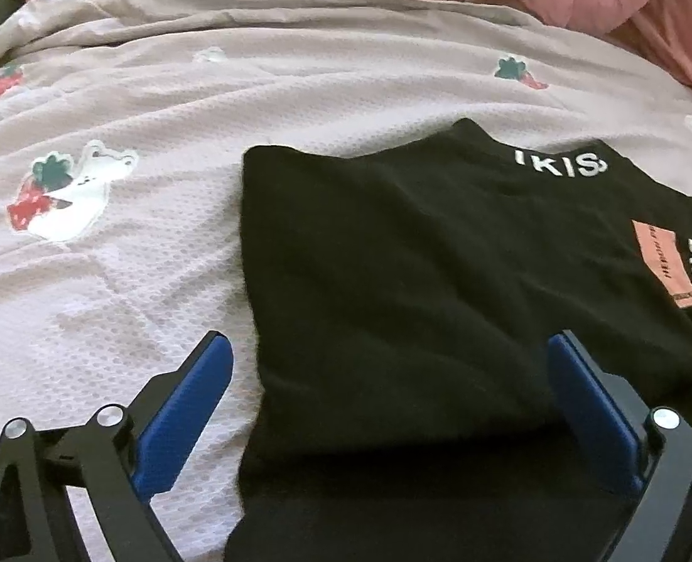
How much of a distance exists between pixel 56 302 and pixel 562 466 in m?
0.236

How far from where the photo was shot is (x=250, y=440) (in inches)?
5.15

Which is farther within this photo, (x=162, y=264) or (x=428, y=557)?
(x=162, y=264)

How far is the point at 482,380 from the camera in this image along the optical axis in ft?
0.417

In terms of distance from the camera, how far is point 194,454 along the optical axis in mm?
128

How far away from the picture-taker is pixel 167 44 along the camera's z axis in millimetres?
311

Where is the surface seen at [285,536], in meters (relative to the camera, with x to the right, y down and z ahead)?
(-0.021, 0.082, 0.104)

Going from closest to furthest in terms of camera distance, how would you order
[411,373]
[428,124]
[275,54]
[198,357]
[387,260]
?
[198,357] < [411,373] < [387,260] < [428,124] < [275,54]

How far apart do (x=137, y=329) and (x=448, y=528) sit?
14.6 centimetres

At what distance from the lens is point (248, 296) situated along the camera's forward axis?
0.163 m

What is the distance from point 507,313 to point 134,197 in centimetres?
20.7

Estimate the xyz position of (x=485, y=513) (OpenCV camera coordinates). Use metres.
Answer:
(0.045, 0.083, 0.112)

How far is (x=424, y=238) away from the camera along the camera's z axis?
0.557 ft

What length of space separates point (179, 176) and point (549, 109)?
0.303 meters

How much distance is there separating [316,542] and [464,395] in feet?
0.233

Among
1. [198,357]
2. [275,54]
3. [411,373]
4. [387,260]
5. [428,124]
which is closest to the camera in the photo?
[198,357]

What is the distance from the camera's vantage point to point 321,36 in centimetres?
32.8

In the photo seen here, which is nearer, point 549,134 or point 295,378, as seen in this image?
point 295,378

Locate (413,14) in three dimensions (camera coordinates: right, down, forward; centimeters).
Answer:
(7.1, -30.1, 36.1)

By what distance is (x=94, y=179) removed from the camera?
0.205 metres

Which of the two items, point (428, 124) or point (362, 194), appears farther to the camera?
point (428, 124)

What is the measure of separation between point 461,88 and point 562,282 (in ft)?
0.664

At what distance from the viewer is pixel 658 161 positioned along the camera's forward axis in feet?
0.892
